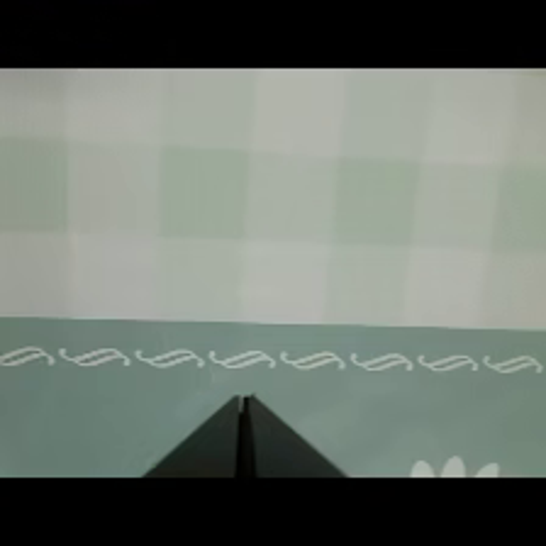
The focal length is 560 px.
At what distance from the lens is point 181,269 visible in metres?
0.27

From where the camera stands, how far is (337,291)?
11.19 inches

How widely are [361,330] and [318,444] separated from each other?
0.223ft

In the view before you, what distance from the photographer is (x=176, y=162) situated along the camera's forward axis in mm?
261

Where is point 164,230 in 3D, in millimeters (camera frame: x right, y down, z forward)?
(-35, -35, 268)

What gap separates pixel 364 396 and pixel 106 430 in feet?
0.45

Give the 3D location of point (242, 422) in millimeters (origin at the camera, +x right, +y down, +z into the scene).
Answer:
(2, 37, 174)

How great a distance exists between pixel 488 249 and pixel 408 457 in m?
0.12

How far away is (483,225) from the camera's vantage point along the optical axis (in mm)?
283

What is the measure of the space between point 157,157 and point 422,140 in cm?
12.8

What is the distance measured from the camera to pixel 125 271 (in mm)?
271

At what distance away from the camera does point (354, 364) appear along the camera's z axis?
29.5 centimetres

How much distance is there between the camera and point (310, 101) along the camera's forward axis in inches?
10.23

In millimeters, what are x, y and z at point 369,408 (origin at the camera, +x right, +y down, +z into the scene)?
(71, 57, 301)

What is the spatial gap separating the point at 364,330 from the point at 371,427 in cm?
5.6

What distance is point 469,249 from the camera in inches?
11.23

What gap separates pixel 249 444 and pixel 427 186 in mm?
171

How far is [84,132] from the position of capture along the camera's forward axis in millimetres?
253
